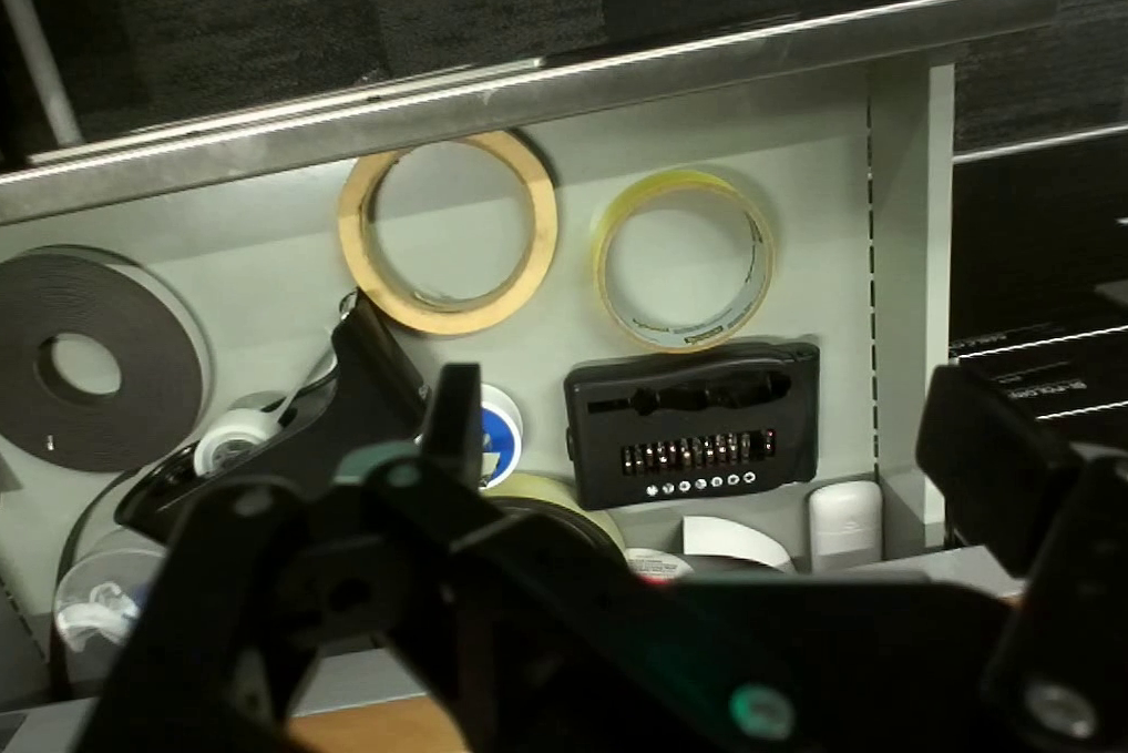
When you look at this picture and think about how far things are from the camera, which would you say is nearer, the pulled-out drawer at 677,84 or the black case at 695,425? the pulled-out drawer
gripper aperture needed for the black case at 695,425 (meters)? roughly 0.080 meters
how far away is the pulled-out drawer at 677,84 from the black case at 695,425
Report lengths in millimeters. roughly 183 millimeters
